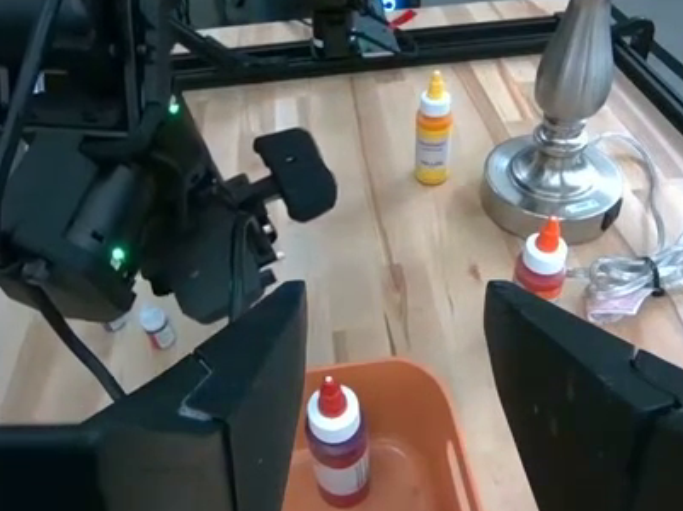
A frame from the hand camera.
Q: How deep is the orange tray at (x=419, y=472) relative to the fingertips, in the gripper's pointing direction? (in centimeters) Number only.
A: 17.8
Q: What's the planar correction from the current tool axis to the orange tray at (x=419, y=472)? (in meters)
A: right by 0.030; down by 0.221
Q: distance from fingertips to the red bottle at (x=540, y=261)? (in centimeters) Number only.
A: 28.0
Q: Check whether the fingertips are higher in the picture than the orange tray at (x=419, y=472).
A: yes
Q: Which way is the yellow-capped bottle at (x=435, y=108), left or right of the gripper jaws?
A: right
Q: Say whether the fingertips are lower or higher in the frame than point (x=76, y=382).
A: higher
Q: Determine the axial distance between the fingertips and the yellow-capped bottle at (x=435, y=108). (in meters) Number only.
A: 0.417
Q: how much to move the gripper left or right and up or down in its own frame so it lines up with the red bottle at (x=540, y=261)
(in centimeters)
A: right by 11.1; down by 10.0
